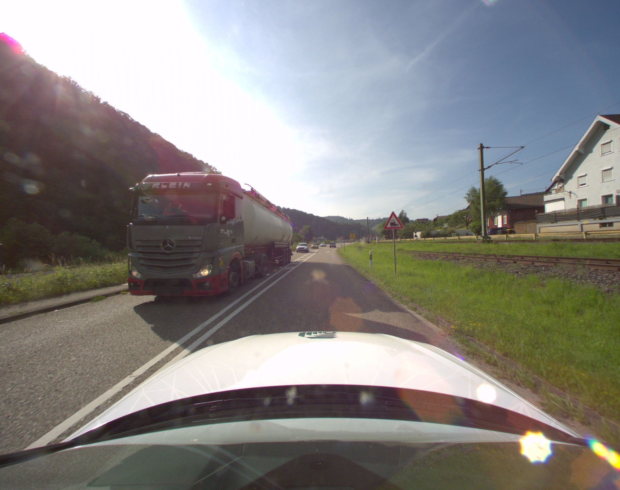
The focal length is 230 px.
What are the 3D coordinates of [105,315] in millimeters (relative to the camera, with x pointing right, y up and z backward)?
(-4460, -1524, -4960)

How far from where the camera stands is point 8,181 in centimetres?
6218

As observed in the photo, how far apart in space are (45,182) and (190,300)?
354ft

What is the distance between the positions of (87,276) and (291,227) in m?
14.3

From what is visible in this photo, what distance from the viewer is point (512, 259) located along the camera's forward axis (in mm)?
8473

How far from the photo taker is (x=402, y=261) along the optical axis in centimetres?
1468

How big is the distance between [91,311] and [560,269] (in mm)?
11704

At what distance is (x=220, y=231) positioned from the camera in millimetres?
6666

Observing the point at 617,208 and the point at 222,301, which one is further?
the point at 617,208

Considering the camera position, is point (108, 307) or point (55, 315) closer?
point (55, 315)

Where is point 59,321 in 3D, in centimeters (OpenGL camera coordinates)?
(-511, -155, -465)

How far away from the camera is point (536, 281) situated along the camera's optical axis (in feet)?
19.4

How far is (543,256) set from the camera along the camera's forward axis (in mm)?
8881

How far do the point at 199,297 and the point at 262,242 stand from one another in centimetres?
609

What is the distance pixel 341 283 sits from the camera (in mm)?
8822

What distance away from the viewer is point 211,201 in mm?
8769

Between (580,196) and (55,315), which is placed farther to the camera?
(580,196)

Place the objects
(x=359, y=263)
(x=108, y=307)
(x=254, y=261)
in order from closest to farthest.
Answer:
(x=108, y=307)
(x=254, y=261)
(x=359, y=263)

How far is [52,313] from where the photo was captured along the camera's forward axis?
5142 mm

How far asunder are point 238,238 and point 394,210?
6.34 metres

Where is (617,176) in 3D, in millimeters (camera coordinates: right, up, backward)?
(30052, 6572, -22995)

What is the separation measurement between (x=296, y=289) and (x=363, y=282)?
2.82 metres

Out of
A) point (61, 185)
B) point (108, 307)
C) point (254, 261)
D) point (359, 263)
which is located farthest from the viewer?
point (61, 185)
